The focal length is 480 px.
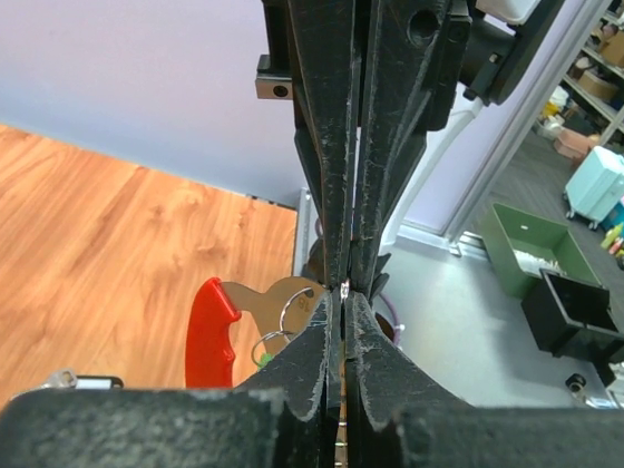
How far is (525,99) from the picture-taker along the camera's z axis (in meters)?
0.744

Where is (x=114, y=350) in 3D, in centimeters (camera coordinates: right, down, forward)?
(-20.3, 12.1, 50.9)

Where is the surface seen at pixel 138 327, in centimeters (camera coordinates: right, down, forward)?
(-18.9, 10.2, 54.0)

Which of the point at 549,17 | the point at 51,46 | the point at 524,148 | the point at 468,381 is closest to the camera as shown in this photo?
the point at 549,17

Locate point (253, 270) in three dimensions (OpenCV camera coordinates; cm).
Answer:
(-7.9, 5.0, 67.1)

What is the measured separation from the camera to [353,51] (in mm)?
135

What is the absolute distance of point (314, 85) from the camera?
13.7cm

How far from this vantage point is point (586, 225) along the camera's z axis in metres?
3.437

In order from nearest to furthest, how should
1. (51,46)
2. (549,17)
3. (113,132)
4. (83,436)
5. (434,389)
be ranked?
(83,436) → (434,389) → (549,17) → (51,46) → (113,132)

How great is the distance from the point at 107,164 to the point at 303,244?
320mm

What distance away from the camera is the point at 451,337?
69.0 cm

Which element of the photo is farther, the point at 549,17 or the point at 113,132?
the point at 113,132

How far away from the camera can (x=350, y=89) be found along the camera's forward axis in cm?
13.6

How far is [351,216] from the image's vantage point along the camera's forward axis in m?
0.142

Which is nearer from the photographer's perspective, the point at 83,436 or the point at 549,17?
the point at 83,436

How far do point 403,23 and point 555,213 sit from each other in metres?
3.709

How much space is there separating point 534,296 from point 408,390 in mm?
781

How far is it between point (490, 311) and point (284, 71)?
68.5cm

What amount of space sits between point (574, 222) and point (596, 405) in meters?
3.143

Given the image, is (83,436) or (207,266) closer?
(83,436)

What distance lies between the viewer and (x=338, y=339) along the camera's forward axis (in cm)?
10.2

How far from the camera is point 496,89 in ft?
1.484

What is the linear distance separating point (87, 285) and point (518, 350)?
1.981 feet
